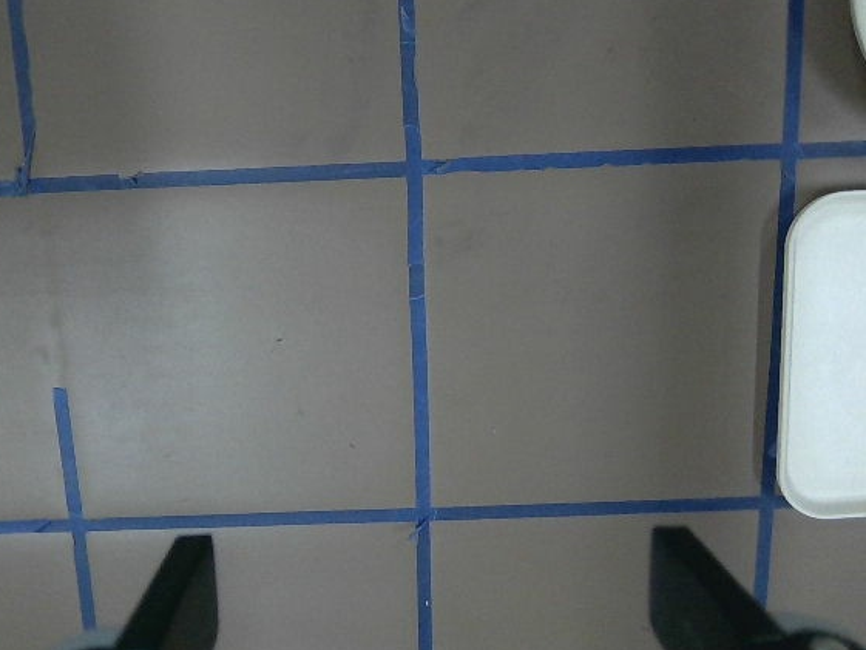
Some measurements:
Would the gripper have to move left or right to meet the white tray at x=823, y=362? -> right
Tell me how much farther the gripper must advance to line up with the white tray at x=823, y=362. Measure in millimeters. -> about 318 mm
